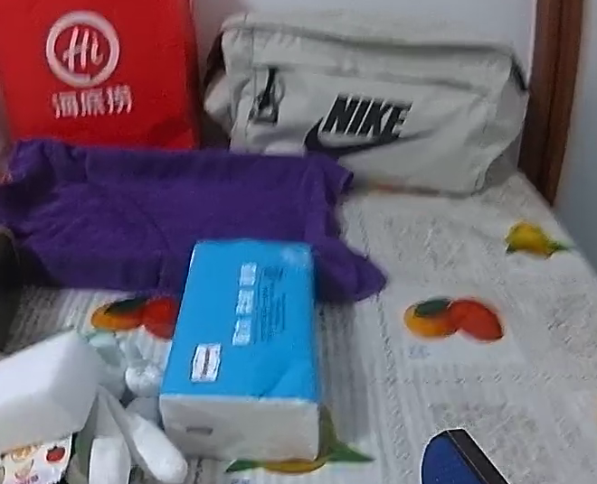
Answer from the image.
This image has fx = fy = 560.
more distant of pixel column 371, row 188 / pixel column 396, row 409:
pixel column 371, row 188
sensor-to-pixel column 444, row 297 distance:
0.45 m
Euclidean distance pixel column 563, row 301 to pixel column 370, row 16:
0.39 m
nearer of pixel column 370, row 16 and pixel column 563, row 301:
pixel column 563, row 301
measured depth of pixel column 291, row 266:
0.38 m
